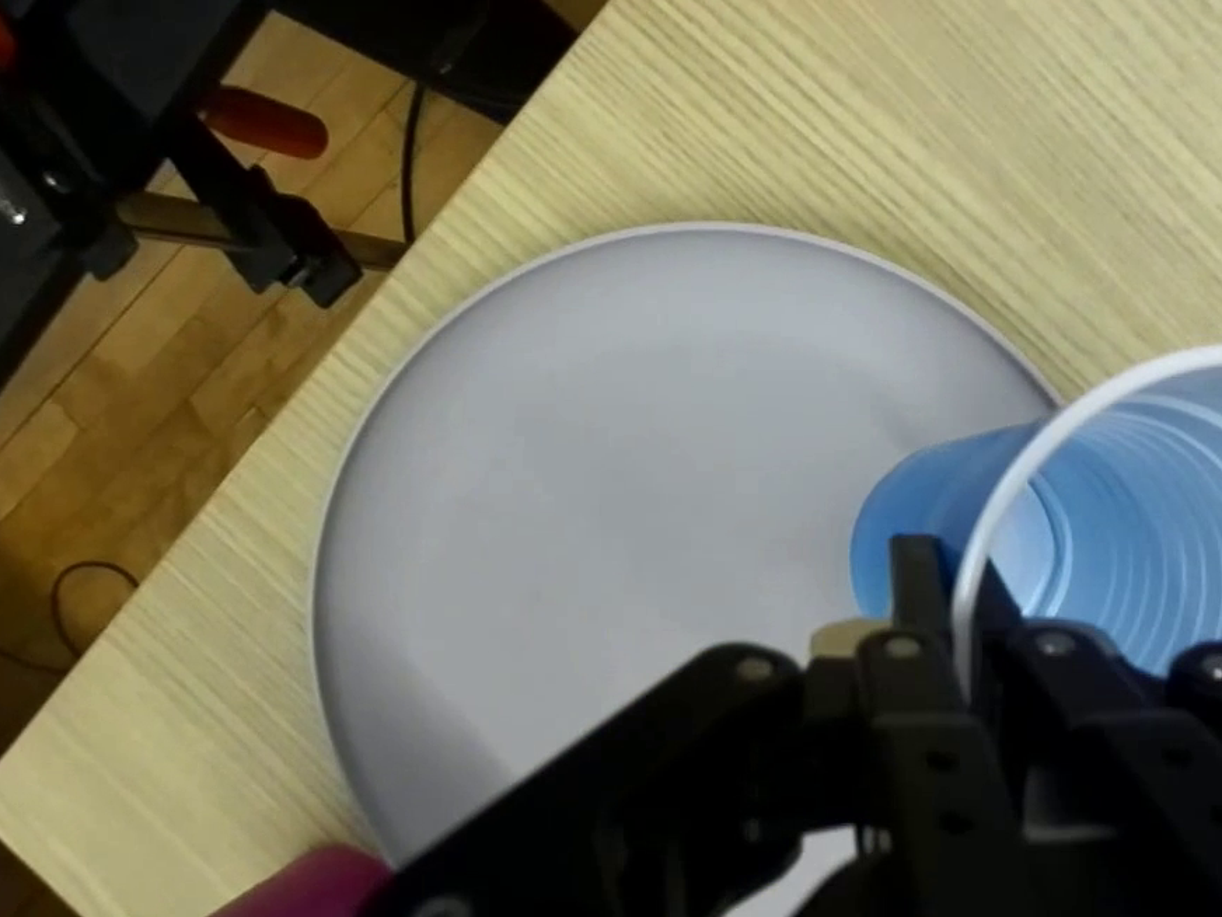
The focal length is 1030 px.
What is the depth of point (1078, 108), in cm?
30.0
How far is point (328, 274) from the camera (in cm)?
40.3
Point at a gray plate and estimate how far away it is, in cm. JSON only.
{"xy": [632, 436], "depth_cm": 33.0}
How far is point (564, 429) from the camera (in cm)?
33.2
